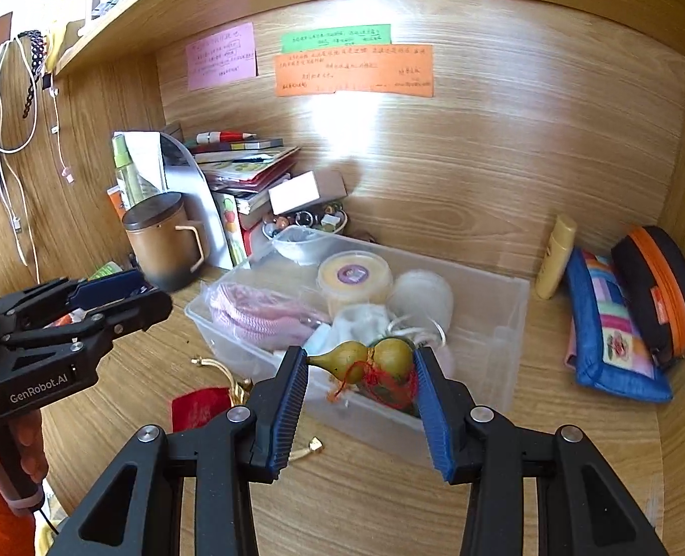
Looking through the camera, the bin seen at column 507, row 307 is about 258 mm away.
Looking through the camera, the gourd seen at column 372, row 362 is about 114 mm away.
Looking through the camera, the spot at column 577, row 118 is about 232 mm away.
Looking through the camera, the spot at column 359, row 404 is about 169 mm away.
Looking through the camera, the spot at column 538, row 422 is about 207 mm away.
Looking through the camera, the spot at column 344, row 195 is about 406 mm away.
